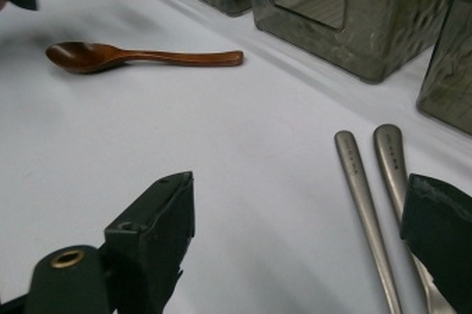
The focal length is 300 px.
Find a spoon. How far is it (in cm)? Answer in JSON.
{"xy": [81, 57], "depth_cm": 27.0}
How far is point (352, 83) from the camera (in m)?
0.234
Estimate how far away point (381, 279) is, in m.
0.140
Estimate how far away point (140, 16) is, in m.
0.353
